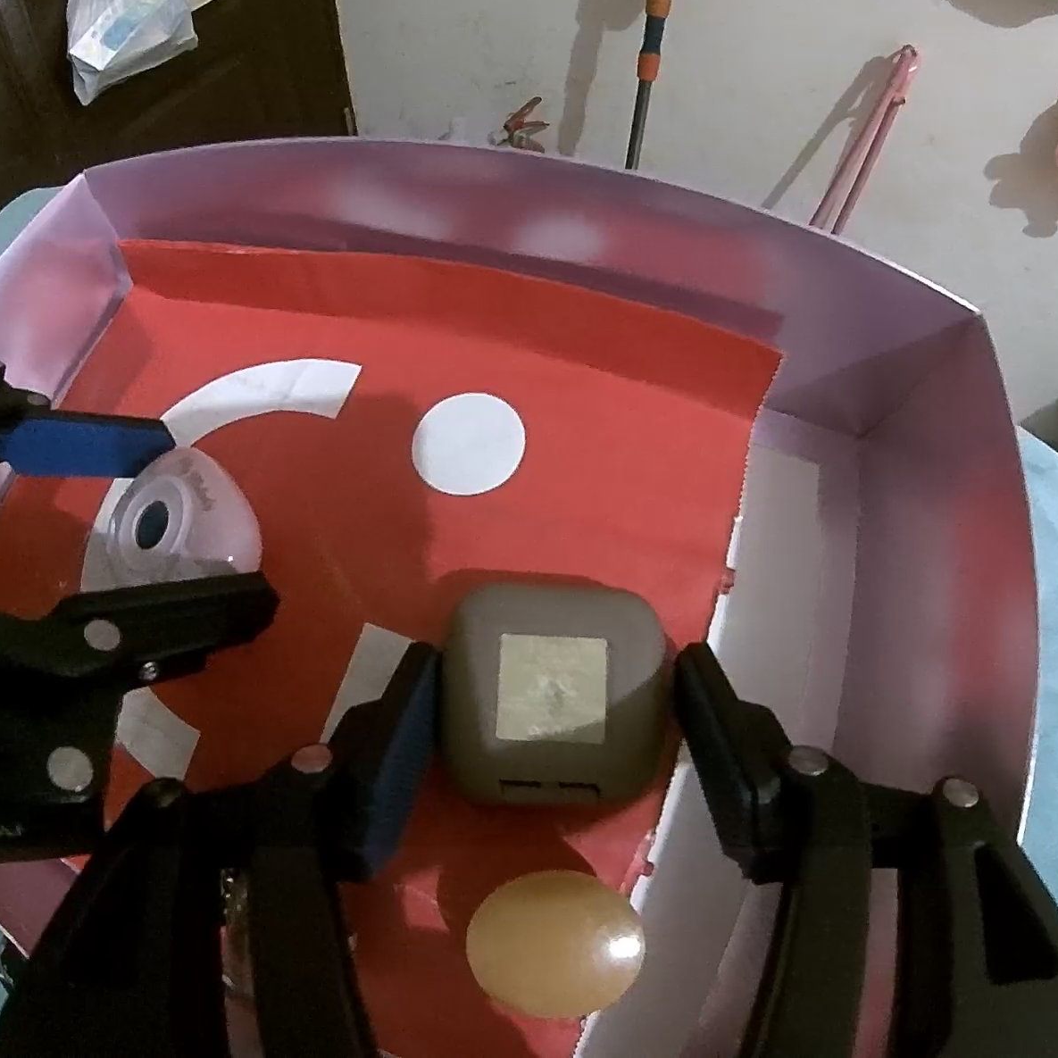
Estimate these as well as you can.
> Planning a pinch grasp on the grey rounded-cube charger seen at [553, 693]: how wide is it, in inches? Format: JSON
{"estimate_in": 1.9}
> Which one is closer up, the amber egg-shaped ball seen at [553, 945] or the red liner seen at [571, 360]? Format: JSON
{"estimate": "amber egg-shaped ball"}
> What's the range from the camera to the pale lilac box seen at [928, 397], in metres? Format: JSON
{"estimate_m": 0.119}
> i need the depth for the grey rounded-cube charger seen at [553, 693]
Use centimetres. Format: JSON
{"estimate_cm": 10.6}
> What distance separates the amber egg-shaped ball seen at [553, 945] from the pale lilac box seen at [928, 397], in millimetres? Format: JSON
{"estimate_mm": 159}
